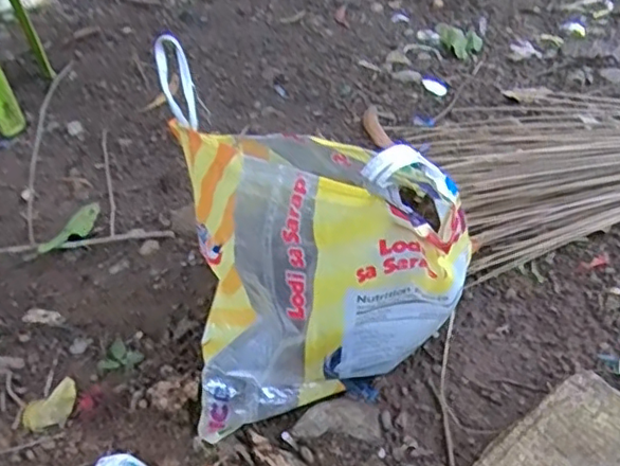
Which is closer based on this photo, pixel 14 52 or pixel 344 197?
pixel 344 197

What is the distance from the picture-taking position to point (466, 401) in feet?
2.31

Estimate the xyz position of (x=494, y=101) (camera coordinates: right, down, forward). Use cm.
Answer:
(30.9, -22.0, 108.6)

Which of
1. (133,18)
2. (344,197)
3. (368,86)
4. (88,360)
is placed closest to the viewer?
(344,197)

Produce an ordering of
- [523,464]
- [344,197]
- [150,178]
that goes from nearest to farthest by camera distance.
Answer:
1. [344,197]
2. [523,464]
3. [150,178]

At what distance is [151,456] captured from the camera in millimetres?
689

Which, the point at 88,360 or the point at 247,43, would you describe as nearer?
the point at 88,360

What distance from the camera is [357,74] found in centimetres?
118.2

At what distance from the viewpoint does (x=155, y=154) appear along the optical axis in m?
1.05

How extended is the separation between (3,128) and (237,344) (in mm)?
692

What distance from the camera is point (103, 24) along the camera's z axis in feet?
4.53

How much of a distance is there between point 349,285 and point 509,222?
389 millimetres

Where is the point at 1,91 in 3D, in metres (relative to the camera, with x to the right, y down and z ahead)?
(-0.499, -0.229, 1.050)

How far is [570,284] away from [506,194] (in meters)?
0.16

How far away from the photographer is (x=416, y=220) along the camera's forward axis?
1.631 feet

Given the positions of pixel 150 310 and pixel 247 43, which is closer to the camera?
pixel 150 310

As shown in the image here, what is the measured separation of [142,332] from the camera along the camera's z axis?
0.81 metres

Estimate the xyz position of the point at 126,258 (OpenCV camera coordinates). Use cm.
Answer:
(-25.7, 3.6, 90.8)

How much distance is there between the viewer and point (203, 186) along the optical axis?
0.69 meters

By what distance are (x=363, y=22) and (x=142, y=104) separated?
48.3cm

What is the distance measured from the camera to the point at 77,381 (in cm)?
76.0

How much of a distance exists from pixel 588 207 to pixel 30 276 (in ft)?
2.54

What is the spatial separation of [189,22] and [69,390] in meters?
0.86
